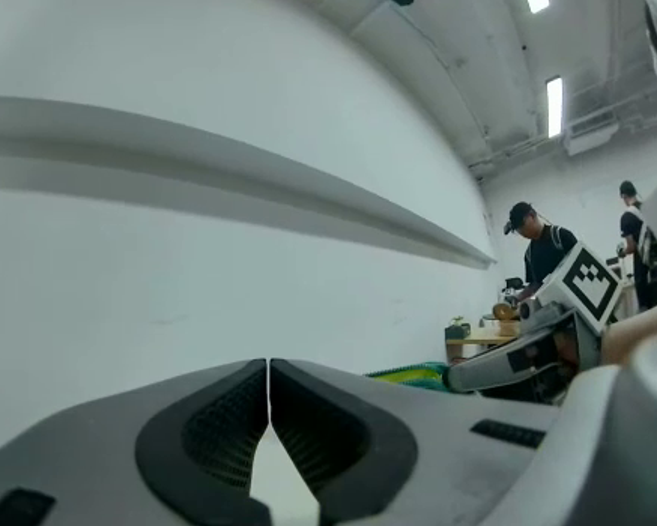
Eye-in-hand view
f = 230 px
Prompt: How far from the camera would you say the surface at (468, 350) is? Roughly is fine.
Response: 2.2 m

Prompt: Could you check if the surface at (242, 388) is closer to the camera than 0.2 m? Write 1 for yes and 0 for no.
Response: 1

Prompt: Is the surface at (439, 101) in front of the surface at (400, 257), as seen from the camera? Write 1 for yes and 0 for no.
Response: 0

